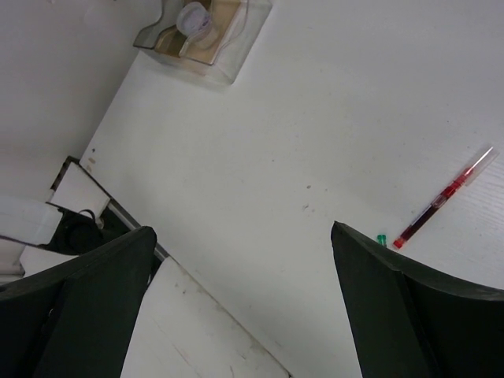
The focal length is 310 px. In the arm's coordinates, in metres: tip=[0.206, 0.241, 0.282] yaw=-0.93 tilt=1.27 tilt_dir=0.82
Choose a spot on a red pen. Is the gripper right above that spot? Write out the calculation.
Red pen: pixel (483, 159)
Spot straight below the gripper: (360, 273)
Offset right in the picture ≈ 0.142 m
Offset up in the picture ≈ 0.108 m
Picture right, in the arm's axes = (cos(yaw), sin(yaw)) = (cos(-0.93), sin(-0.93)) = (0.598, -0.802)
Picture up, in the arm's axes = (-sin(yaw), cos(yaw)) = (0.802, 0.598)
Move = offset right × picture right + offset up × picture up = 0.142 × (0.598, -0.802) + 0.108 × (0.802, 0.598) = (0.172, -0.049) m
Target = tip + move = (0.206, 0.241) + (0.172, -0.049) = (0.378, 0.192) m
Distance to move = √(0.172² + (-0.049)²) = 0.179 m
Lined up (within 0.02 m)? 0.179 ≥ 0.02, so no
